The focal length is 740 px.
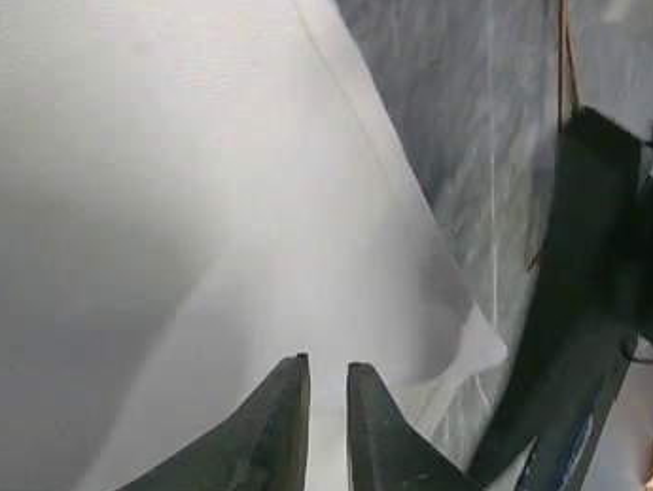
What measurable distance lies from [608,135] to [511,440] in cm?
9.5

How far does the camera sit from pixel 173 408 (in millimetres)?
180

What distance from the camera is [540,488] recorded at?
1.454 ft

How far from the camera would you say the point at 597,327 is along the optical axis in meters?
0.200

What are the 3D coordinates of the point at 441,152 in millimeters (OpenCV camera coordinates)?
(44, -35, 280)

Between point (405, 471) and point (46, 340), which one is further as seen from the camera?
point (46, 340)

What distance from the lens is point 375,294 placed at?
0.798 feet

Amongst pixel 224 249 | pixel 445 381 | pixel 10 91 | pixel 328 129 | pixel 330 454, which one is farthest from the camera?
pixel 445 381

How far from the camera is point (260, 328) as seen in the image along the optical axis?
0.659ft

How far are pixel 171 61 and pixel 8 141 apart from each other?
43mm

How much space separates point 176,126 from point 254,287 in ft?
0.161

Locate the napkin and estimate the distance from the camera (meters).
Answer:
(36, 171), 0.144 meters

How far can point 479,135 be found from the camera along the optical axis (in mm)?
305

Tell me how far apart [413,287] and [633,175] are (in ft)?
0.369

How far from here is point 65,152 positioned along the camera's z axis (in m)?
0.148

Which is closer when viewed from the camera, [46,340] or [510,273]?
[46,340]

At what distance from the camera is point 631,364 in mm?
628

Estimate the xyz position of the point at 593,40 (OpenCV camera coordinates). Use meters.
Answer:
(0.147, -0.112, 0.406)
